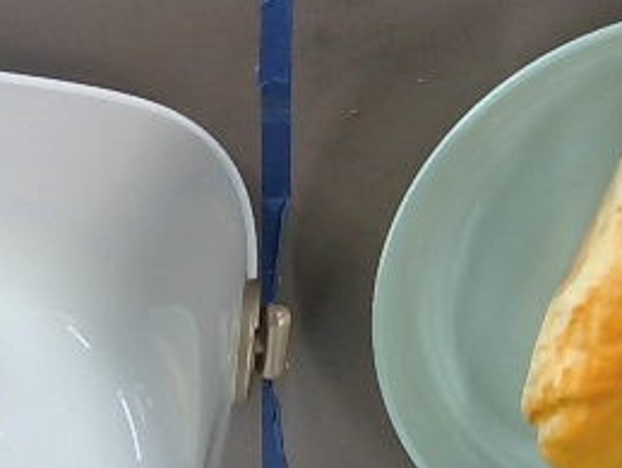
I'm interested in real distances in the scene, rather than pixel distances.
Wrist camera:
Question: The spot at (236, 354) from the spot at (481, 442), distance? A rough figure will do.
Answer: I'd say 5 inches.

Question: Can you tell how far the spot at (85, 178) is from the camera? A rough figure will do.
Answer: The camera is 11 inches from the spot at (85, 178).

Question: Determine whether the spot at (337, 308) is positioned farther from the camera than the spot at (138, 126).
Answer: Yes

Question: Check if the spot at (503, 430) is closer to camera than the spot at (236, 354).
Answer: No

